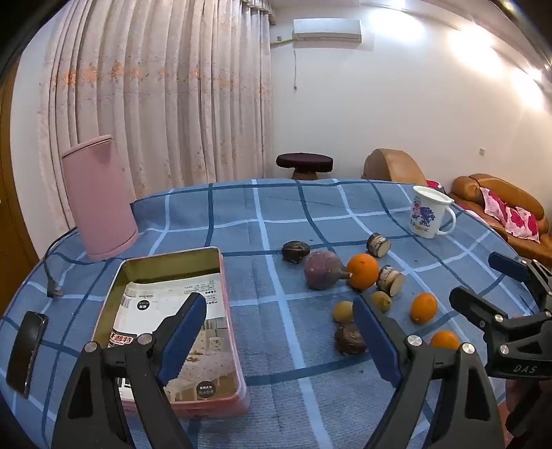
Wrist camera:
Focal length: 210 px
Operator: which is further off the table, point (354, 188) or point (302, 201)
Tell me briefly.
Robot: It's point (354, 188).
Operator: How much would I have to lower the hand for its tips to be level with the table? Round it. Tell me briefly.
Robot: The drop is 10 centimetres.
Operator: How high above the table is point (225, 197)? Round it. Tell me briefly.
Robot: Its height is 4 centimetres.
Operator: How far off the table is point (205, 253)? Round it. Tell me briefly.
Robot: It's 4 centimetres up.
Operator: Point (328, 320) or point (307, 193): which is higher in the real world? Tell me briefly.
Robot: Point (307, 193) is higher.
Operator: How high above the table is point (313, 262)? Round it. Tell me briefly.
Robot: Its height is 4 centimetres.
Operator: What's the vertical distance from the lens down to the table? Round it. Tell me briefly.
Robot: It's 20 centimetres up.
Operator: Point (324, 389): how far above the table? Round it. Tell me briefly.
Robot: Its height is 0 centimetres.
